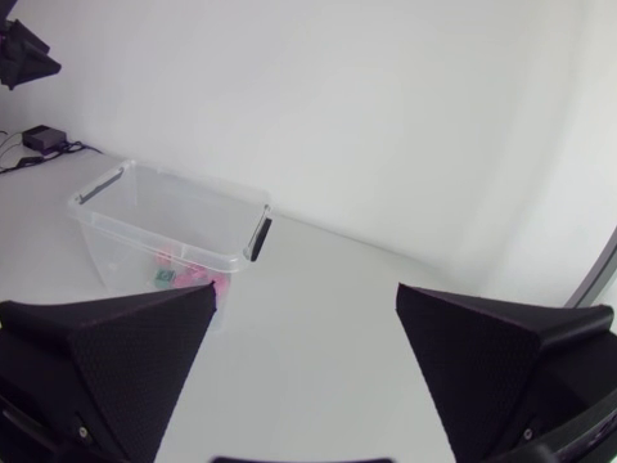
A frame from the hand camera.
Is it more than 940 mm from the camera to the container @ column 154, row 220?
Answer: No.
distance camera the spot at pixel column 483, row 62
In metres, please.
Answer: Roughly 0.470 m.
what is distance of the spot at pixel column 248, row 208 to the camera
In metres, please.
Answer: Roughly 0.477 m.
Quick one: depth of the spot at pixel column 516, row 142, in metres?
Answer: Roughly 0.534 m.
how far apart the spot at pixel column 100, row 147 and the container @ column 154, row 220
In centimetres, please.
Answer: Roughly 60.7 cm.
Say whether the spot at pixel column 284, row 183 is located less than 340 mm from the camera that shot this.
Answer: No.
